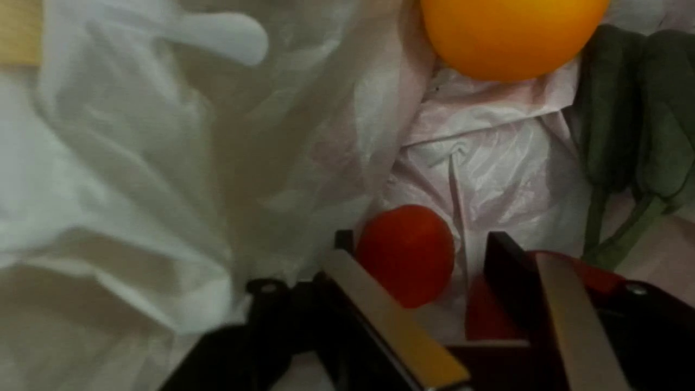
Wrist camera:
range to the orange ball at pixel (512, 37) (centimeters)	15.1
depth separation the spot at pixel (500, 318) to the spot at pixel (669, 24) (centimeters)	5.0
depth reading for the dark green toy at pixel (614, 109) (centimeters)	17.9
the small red ball at pixel (405, 256) z-depth (centimeters)	17.1
distance the small red ball at pixel (405, 256) to the spot at pixel (578, 129) (centimeters)	10.6
distance between the spot at pixel (460, 156) and the orange ball at pixel (512, 37) (centimeters)	6.2
